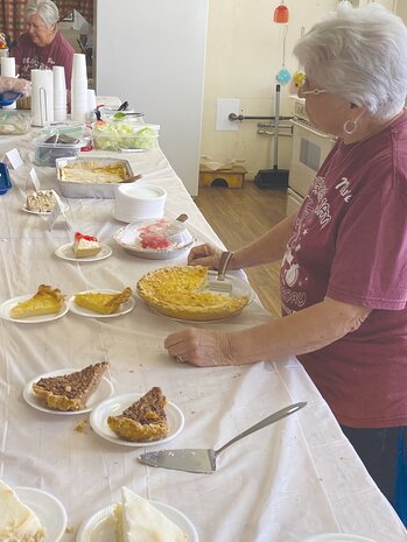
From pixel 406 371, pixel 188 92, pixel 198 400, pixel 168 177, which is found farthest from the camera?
pixel 188 92

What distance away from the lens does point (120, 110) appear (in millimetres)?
3877

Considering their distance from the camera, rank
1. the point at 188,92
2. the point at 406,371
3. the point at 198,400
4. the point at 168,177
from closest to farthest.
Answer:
1. the point at 198,400
2. the point at 406,371
3. the point at 168,177
4. the point at 188,92

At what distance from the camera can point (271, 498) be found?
1.01 metres

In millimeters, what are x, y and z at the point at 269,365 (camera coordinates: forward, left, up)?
(1370, -126, -178)

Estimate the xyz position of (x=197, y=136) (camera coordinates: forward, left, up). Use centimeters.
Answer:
(558, 5, 109)

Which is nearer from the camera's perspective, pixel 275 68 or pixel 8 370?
pixel 8 370

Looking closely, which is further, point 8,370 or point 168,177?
point 168,177

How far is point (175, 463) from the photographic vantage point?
3.48ft

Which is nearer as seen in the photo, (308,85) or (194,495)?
(194,495)

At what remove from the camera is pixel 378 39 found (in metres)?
1.31

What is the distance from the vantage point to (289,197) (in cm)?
528

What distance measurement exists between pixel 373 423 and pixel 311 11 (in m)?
5.05

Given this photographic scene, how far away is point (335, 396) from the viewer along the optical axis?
1.51 metres

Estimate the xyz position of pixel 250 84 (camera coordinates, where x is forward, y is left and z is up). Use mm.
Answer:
(5939, -407, 1620)

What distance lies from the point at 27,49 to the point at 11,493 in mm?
4477

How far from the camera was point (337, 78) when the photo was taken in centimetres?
133

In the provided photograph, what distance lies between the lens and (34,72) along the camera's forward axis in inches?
134

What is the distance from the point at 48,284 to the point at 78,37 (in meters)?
4.41

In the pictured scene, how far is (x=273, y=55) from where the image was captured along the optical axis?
5.90 metres

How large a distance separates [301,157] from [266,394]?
4.02m

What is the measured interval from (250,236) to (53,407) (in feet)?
12.2

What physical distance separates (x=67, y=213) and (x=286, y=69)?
4.24m
